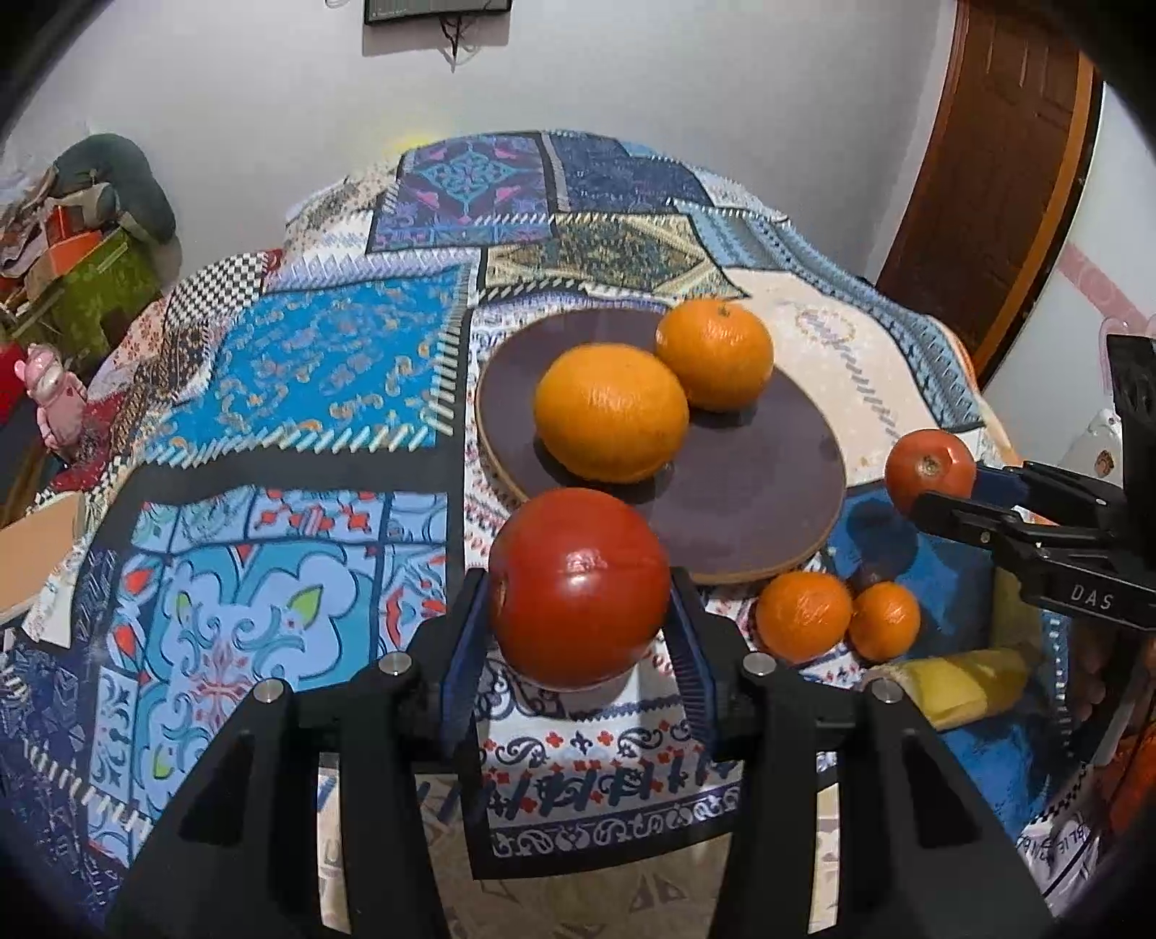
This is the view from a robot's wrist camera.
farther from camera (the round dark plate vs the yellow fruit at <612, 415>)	the round dark plate
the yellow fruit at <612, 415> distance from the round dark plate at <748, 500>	8.4 cm
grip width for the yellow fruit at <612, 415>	6.3 cm
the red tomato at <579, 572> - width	4.1 cm
